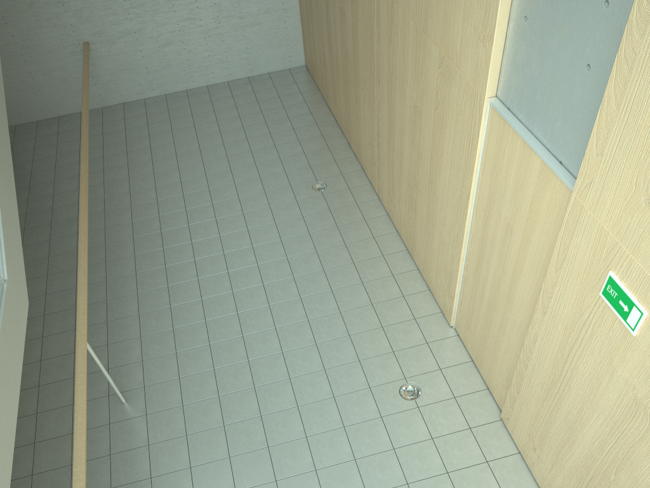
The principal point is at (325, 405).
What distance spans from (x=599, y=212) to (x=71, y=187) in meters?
6.58

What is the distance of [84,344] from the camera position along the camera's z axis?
4.06 m

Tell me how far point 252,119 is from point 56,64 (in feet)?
9.44

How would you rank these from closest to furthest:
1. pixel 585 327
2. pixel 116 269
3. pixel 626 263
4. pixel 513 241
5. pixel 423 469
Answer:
pixel 626 263, pixel 585 327, pixel 513 241, pixel 423 469, pixel 116 269

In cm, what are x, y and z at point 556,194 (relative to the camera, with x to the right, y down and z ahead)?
(125, -115, 292)

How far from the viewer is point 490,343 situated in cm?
428

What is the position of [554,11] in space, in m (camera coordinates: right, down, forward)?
(1.12, -1.92, 2.63)

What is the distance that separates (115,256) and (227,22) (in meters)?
4.26

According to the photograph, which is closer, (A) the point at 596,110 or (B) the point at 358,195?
(A) the point at 596,110

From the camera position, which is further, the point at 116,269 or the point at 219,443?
the point at 116,269

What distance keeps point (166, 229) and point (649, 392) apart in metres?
5.38

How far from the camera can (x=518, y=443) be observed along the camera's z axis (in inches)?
164

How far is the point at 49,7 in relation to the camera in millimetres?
7085

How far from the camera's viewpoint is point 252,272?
568 cm

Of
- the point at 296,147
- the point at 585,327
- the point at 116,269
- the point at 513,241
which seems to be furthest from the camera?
the point at 296,147

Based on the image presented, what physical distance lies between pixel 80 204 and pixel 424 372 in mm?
3630

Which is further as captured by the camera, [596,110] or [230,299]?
[230,299]

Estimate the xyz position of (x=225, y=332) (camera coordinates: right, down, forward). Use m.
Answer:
(-0.96, -0.70, 5.21)

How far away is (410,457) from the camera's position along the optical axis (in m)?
4.25

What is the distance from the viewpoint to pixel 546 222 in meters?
3.09

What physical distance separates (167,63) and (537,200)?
23.3ft

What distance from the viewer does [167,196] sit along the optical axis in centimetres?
663

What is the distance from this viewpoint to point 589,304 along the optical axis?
2834 mm
